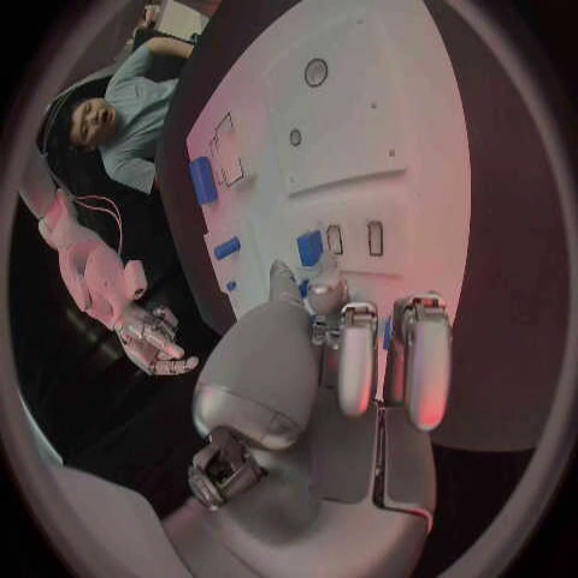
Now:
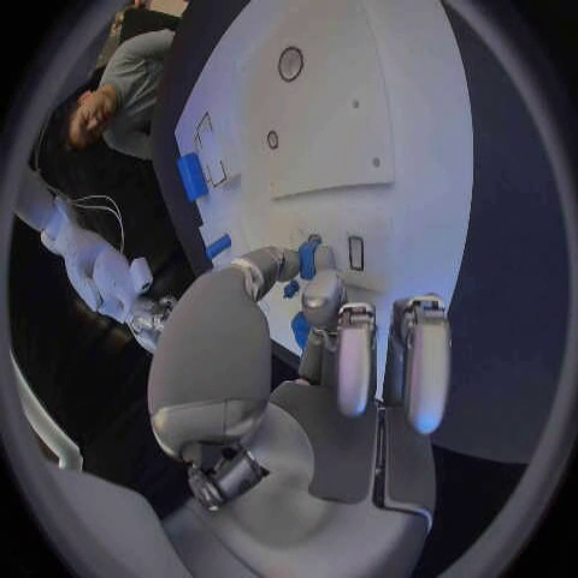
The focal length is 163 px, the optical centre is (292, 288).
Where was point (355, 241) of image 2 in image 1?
[375, 226]
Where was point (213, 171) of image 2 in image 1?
[229, 171]
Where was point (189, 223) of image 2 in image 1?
[193, 233]
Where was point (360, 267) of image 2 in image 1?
[379, 253]
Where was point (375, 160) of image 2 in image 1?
[390, 151]
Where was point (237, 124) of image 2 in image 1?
[258, 125]
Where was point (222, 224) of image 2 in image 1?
[231, 227]
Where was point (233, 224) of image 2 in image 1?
[244, 226]
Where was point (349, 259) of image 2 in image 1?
[368, 245]
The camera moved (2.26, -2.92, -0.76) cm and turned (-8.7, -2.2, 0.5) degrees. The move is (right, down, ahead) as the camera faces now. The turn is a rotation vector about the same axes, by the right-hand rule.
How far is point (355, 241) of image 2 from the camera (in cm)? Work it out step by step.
Same point in image 1: (375, 226)
Lens distortion: too large to triangulate
Depth ≈ 11.8 cm
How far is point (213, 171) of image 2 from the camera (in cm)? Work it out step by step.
Same point in image 1: (229, 171)
Lens distortion: too large to triangulate
Depth ≈ 16.3 cm
